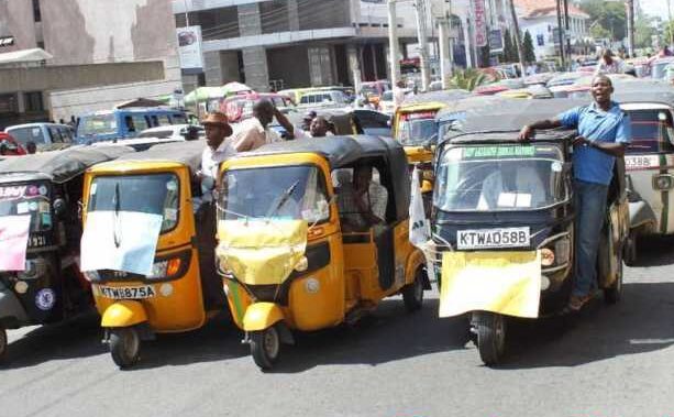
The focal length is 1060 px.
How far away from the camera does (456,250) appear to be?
28.7ft

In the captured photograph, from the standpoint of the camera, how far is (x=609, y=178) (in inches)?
372

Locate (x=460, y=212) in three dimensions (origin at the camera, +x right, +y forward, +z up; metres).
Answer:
(1.02, 8.86, -0.04)

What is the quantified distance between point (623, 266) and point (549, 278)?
4.45m

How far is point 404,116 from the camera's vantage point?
2043 cm

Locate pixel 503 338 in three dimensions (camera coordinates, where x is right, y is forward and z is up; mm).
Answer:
(1321, 8497, -1032)

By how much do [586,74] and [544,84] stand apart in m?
1.42

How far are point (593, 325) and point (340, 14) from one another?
231 feet

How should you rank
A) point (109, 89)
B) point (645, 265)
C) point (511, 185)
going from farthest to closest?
point (109, 89) > point (645, 265) > point (511, 185)

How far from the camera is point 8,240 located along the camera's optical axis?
10416 mm

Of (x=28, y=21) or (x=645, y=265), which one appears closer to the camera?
(x=645, y=265)

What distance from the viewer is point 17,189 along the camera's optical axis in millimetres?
10710

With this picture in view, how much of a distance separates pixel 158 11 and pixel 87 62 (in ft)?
21.0

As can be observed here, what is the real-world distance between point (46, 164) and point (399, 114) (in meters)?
10.5

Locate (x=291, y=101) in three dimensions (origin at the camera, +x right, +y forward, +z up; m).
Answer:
(-1.74, 41.08, 4.12)

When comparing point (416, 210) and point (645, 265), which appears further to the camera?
point (645, 265)

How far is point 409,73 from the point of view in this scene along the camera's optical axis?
2821 inches

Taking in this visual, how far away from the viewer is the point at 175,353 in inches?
400

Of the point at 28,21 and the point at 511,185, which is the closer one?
the point at 511,185

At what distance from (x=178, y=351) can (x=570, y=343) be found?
3701mm

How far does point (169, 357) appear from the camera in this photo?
10.0m

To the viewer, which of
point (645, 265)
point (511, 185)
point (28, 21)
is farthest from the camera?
point (28, 21)

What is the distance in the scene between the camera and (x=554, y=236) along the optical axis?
862cm
